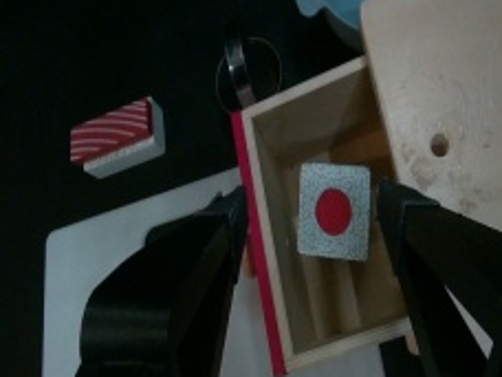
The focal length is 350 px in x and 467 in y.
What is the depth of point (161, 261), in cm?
8.6
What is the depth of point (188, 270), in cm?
8.3
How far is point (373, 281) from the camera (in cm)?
26.1
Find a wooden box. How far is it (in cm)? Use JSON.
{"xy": [472, 73], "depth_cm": 17.6}
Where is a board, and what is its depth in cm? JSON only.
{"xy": [82, 263], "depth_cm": 31.5}
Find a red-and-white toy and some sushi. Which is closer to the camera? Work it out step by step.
Red-and-white toy: pixel (115, 133), depth ≈ 31.4 cm
Sushi: pixel (333, 208), depth ≈ 18.6 cm
Comparison: 18.6 < 31.4
Closer to the camera: sushi
